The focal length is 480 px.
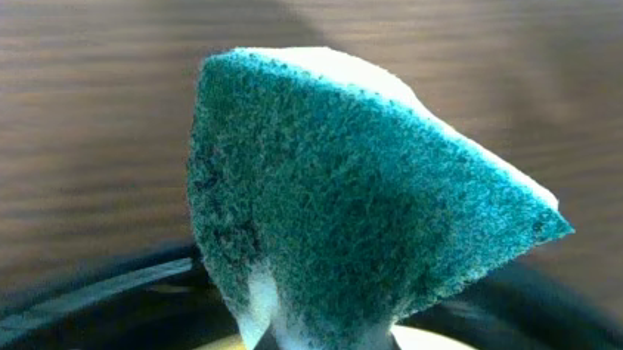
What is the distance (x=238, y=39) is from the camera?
16.2 centimetres

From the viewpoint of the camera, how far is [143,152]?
0.14m

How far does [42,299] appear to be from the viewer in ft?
0.42

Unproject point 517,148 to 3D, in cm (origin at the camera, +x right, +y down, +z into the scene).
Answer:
(8.3, -1.1, 19.0)

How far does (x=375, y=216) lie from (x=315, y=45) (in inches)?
4.08

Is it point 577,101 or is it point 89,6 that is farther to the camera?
point 577,101

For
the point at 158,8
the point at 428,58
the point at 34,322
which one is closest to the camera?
the point at 34,322

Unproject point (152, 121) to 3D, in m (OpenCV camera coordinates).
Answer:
(-0.048, -0.016, 0.148)

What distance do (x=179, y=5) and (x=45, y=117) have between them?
2.15 inches

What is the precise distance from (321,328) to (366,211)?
2.2 cm

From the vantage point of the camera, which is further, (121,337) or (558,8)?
(558,8)

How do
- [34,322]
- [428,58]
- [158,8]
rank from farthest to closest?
[428,58]
[158,8]
[34,322]

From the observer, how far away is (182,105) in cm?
15.2

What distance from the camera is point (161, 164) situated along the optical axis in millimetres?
146

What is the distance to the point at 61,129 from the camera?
0.14 meters

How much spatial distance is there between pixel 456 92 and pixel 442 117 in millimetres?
13

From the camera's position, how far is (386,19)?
0.600 ft

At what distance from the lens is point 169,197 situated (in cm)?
14.5

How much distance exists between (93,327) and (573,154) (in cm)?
18.9

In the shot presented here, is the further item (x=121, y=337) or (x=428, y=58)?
(x=428, y=58)

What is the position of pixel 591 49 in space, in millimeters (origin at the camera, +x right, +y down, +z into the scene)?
(129, -58, 214)

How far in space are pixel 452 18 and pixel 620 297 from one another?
133 mm

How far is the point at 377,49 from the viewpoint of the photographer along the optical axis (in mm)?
179
